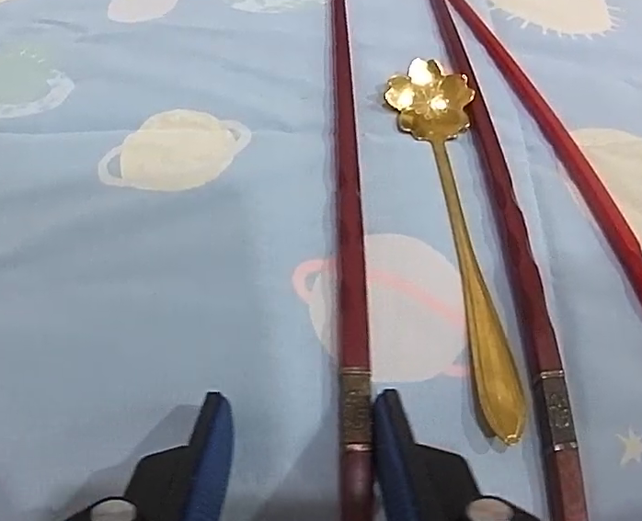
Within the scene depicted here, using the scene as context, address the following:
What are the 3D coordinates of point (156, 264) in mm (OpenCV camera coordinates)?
(-44, 1, 146)

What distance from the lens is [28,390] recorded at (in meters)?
0.13

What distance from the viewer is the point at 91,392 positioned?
0.418 feet

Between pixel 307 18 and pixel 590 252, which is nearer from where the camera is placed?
pixel 590 252

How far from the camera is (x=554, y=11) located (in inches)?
8.41

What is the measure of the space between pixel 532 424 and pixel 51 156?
0.525 feet

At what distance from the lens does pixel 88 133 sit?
0.17 meters

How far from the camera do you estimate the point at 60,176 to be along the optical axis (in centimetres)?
16.0

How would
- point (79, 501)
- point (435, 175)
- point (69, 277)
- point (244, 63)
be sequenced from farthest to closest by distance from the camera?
point (244, 63) > point (435, 175) > point (69, 277) > point (79, 501)

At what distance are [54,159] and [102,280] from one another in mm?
50

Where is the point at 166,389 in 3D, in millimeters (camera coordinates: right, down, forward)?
(-37, 31, 129)

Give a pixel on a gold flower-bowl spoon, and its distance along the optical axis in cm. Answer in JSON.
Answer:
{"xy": [451, 213], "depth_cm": 15.8}

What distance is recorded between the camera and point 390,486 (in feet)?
0.32

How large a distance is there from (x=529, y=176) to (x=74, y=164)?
141mm

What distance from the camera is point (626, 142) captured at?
176 mm

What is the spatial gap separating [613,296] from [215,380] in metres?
0.11

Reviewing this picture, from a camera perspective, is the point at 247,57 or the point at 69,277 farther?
the point at 247,57

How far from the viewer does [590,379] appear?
133 mm
